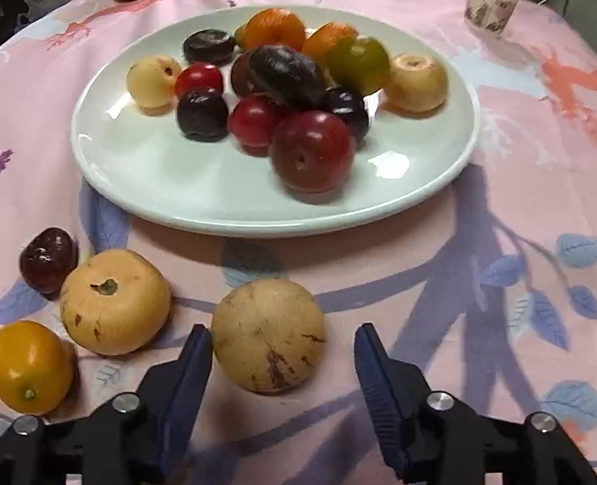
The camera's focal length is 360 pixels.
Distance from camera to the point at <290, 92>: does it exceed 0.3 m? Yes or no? No.
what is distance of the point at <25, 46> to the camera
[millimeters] 344
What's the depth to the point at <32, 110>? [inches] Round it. 10
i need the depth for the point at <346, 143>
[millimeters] 157
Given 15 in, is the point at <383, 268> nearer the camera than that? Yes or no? Yes.
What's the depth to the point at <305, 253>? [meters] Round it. 0.17
